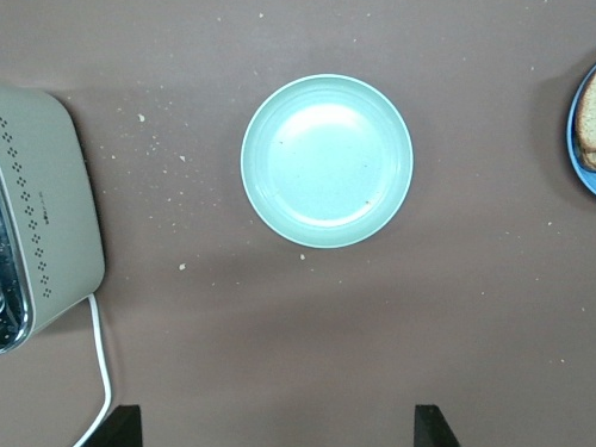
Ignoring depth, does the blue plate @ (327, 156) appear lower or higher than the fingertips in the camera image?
Higher

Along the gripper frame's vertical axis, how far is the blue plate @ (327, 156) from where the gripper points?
Up 12.7 centimeters

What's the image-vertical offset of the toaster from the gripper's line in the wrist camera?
Up 4.4 centimeters

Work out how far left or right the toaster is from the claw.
Left 24.4 centimeters

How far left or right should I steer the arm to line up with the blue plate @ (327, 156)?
Right 3.1 centimeters

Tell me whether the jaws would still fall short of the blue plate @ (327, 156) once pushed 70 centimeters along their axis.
No

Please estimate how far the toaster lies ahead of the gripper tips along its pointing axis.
23.3 centimeters

